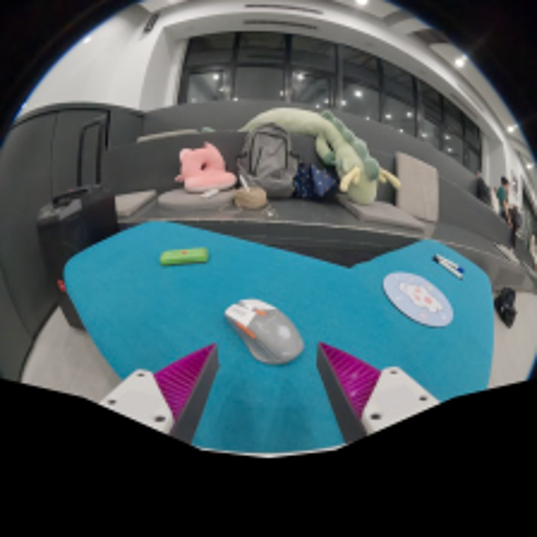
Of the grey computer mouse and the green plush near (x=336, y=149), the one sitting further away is the green plush.
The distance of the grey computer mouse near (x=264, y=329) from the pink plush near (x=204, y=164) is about 1.120 m.
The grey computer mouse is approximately 0.060 m in width.
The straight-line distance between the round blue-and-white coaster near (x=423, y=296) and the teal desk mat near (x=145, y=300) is 0.573 m.
